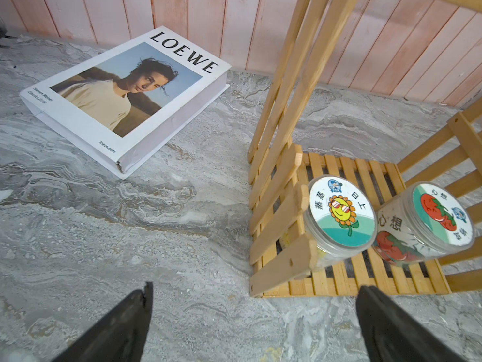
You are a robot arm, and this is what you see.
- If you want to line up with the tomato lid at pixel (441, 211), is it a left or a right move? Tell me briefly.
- Right, I think.
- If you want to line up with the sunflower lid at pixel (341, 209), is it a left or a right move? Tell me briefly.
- Right, I think.
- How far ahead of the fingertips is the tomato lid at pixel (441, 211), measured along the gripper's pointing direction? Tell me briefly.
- Approximately 5.8 in.
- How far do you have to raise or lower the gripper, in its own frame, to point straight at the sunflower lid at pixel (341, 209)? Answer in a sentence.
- It's 1.9 in down in the gripper's frame.
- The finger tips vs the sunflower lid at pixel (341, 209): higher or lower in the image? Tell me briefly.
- The finger tips are lower in the image.
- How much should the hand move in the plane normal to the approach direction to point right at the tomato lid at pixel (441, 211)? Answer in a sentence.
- Move the gripper 8.7 in right and 2.7 in down.
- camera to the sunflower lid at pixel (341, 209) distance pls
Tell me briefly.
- Estimated at 9.0 in.
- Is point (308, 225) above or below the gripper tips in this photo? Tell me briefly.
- In the photo, point (308, 225) is above the gripper tips.
